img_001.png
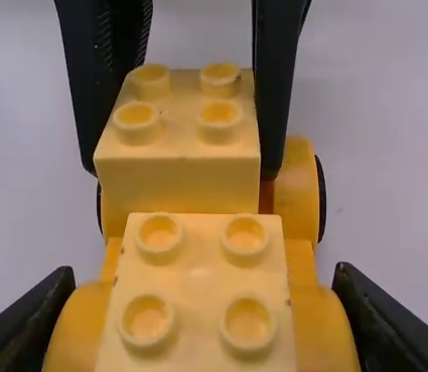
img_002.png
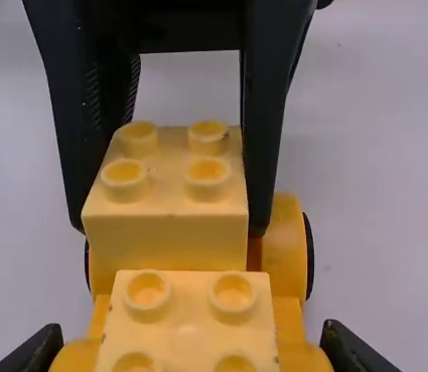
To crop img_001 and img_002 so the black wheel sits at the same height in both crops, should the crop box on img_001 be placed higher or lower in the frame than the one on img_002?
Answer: higher
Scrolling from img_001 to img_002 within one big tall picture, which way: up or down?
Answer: up
